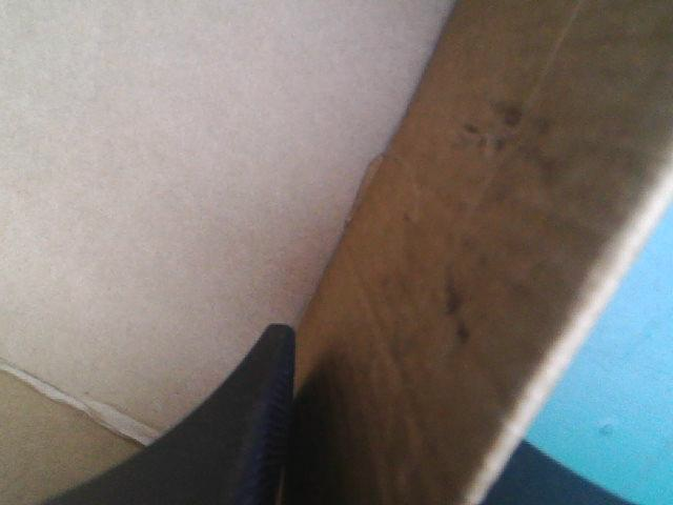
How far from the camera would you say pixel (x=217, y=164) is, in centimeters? 15.7 centimeters
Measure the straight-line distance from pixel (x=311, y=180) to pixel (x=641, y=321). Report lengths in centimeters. 11.1 centimeters
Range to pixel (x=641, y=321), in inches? 6.4 inches
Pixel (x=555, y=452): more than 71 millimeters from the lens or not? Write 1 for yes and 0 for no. 1
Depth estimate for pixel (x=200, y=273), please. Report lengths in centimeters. 16.6 centimeters
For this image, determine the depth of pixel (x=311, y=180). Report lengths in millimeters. 156 millimeters
